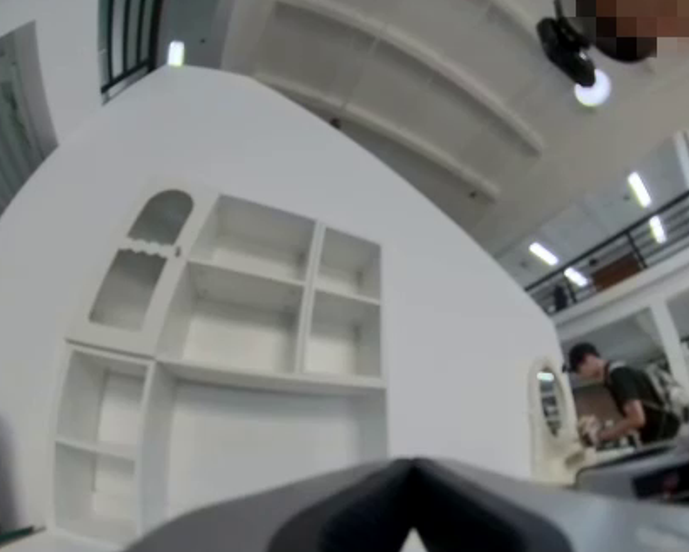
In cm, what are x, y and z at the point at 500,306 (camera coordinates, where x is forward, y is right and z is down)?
(163.0, 113.9, 18.9)

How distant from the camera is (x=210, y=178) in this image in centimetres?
125.6

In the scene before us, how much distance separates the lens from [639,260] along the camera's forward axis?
233.5 centimetres

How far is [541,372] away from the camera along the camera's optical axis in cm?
140.4

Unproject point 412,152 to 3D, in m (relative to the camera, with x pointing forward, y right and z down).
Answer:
(4.907, 1.255, -2.516)

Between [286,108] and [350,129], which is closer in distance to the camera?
[286,108]

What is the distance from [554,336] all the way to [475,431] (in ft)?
5.10

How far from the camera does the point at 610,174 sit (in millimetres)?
3524

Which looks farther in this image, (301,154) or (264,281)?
(301,154)

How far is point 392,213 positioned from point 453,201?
4.73m

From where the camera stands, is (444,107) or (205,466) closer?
(205,466)

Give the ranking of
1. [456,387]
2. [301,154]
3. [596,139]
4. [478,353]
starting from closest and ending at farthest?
[456,387]
[478,353]
[301,154]
[596,139]

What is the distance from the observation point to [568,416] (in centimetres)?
127.9

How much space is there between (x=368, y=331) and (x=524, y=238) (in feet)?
20.20

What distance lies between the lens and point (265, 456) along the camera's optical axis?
73.3 centimetres

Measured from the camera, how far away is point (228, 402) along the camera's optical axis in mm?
801

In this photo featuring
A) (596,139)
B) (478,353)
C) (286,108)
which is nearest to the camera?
(478,353)

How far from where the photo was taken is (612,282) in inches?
112.73

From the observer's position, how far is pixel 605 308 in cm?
259.8

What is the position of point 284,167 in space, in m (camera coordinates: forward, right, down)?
(1.492, -0.353, -0.621)

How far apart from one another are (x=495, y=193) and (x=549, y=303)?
2.90 metres

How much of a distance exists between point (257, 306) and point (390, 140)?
4814mm

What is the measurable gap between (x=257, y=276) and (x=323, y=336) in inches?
14.53
